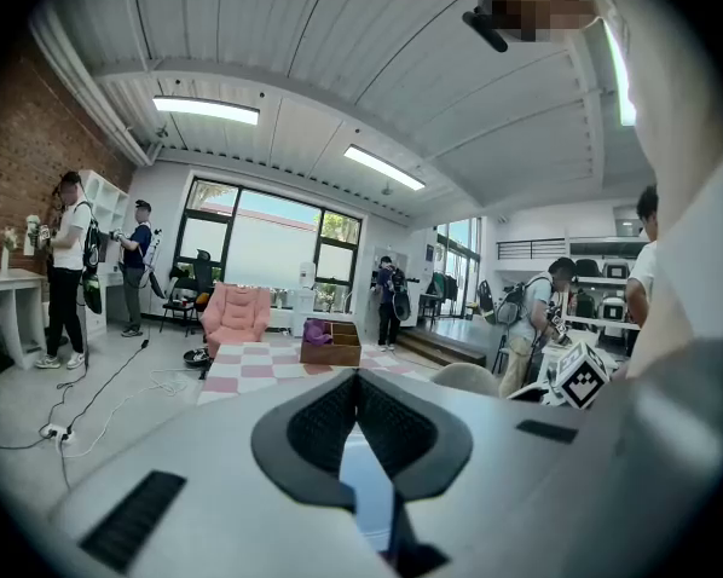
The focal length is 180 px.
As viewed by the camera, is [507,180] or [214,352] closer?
[214,352]

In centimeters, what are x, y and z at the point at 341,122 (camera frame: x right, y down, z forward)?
(-22.2, -196.4, 167.6)

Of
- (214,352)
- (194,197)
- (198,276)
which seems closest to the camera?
(214,352)

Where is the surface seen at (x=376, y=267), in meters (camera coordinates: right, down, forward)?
(0.306, -0.426, 3.648)

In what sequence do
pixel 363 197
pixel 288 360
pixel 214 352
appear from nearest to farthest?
pixel 288 360 < pixel 214 352 < pixel 363 197

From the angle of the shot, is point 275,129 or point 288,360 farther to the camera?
point 275,129

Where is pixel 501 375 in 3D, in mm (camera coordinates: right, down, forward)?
(2123, 1333, 2275)

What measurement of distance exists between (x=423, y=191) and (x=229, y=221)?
3.646 metres

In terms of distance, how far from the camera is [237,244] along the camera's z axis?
289.5 centimetres

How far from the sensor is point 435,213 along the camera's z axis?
3.692m

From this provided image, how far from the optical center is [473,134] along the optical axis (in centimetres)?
141.3

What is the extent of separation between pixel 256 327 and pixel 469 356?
2952 mm

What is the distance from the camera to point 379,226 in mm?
4123

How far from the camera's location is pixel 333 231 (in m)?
3.850

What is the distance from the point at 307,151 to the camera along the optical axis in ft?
7.381

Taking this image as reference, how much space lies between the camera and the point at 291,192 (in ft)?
10.096

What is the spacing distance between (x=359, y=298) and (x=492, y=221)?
4246 millimetres

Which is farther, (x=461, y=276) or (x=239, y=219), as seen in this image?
(x=461, y=276)

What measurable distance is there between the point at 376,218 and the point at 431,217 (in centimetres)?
125.2

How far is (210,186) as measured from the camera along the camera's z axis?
2.485 meters

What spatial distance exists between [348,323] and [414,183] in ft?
7.664

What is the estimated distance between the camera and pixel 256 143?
6.539ft

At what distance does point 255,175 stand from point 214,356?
2.945 metres
